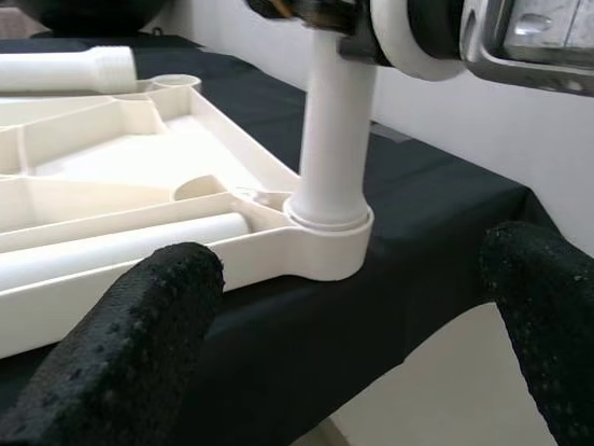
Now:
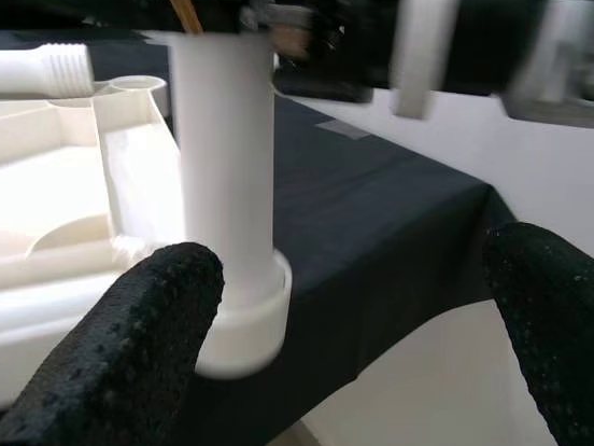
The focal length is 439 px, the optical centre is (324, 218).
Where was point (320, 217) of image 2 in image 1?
hidden
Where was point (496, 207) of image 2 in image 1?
[535, 209]
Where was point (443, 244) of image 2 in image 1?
[479, 244]
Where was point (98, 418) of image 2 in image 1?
on the gripper
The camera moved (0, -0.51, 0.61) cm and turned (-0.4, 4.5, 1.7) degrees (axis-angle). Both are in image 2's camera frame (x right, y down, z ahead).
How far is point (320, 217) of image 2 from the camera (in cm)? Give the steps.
Same point in image 1: hidden, so can't triangulate
Estimated depth ≈ 33.0 cm
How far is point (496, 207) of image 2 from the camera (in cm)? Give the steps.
Same point in image 1: (535, 209)
Lens distortion: small
With the camera's turn undone = (535, 209) rotated by (0.4, -4.5, -1.7) degrees = (494, 201)
Shift in y = 201 - 207 = -6 px, too small to triangulate
Estimated depth ≈ 37.3 cm
